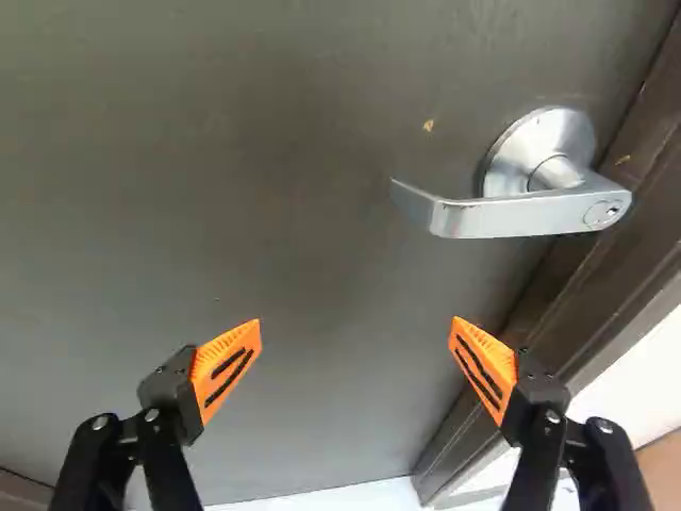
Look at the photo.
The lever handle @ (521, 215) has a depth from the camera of 14 cm.
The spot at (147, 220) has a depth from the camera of 19 cm.
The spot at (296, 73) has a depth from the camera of 14 cm.
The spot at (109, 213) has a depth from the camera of 18 cm.
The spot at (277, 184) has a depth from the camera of 18 cm.
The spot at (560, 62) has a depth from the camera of 16 cm.
